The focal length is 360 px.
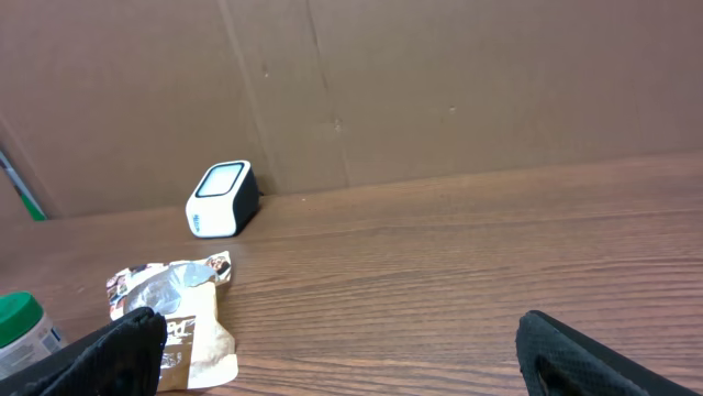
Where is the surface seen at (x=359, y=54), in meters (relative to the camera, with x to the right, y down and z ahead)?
(0.018, -0.222, 0.557)

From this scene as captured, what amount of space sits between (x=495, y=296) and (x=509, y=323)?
0.117 ft

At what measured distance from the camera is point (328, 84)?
1.928 ft

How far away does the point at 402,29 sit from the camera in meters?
0.528

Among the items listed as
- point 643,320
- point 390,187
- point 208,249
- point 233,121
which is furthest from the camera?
point 233,121

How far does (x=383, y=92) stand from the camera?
575 millimetres

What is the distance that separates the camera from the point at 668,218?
1.286ft

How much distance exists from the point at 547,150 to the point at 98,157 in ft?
2.925

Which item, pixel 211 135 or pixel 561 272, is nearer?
pixel 561 272

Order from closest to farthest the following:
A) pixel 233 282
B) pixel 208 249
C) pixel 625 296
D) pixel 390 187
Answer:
pixel 625 296, pixel 233 282, pixel 208 249, pixel 390 187

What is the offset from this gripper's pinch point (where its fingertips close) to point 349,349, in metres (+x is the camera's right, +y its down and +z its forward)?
(0.002, 0.104, 0.228)

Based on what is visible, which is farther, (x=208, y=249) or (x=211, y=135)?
(x=211, y=135)

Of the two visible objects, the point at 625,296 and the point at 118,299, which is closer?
the point at 625,296

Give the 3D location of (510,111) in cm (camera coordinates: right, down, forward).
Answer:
(24.9, -13.1, 54.7)

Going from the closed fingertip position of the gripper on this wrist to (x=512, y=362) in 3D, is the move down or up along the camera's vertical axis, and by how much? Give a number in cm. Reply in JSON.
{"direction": "down", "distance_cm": 9.5}

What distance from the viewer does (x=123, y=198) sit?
0.813m

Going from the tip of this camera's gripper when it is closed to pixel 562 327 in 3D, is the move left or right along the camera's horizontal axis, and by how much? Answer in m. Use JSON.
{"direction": "right", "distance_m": 0.050}

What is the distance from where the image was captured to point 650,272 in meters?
0.329

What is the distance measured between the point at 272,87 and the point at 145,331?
0.579 meters

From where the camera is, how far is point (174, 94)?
25.99 inches

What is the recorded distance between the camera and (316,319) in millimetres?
367

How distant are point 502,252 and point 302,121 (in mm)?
392

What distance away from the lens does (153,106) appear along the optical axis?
68.2 cm

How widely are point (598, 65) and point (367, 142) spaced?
35.2cm

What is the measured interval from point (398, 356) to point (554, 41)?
1.541 feet

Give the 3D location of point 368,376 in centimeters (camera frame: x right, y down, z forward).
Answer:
(1.7, 15.0, 29.5)

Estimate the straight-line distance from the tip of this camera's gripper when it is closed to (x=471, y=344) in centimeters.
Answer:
24.9
